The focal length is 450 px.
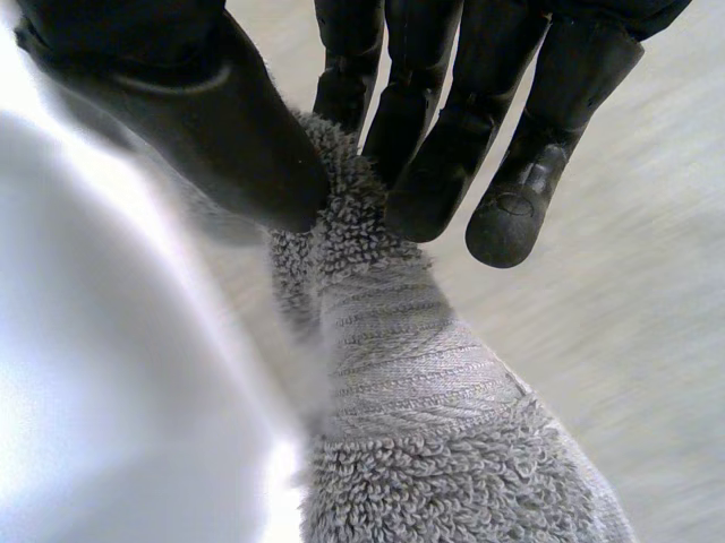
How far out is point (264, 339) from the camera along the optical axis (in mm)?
662

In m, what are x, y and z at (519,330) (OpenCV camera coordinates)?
(0.198, 0.078, 0.548)

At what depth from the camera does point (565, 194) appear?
547 mm

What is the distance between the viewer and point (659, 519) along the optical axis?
0.482m

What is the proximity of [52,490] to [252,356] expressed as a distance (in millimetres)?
306

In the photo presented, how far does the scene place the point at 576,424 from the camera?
0.518 metres

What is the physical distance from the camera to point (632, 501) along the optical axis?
0.492 metres

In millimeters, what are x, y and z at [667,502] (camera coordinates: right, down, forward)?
(336, 256, 480)

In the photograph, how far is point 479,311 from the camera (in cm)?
56.6

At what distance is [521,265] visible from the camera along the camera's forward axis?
0.554 meters

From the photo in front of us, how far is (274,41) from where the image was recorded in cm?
70.4

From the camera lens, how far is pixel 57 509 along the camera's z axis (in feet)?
1.064

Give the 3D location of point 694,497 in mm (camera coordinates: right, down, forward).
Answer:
(359, 245, 472)
